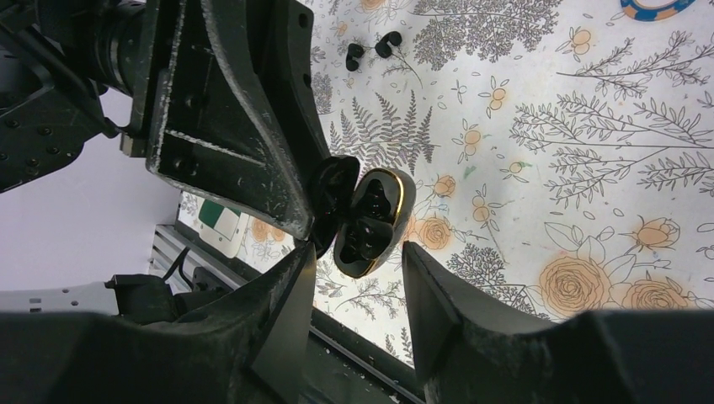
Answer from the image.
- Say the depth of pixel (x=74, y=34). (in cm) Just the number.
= 19.6
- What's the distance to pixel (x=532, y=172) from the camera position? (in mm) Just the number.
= 254
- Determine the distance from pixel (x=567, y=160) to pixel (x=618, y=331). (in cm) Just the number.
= 24.0
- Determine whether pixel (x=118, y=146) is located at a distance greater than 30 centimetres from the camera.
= Yes.
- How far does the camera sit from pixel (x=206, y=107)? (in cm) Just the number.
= 16.9
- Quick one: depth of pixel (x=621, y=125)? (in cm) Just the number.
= 22.1
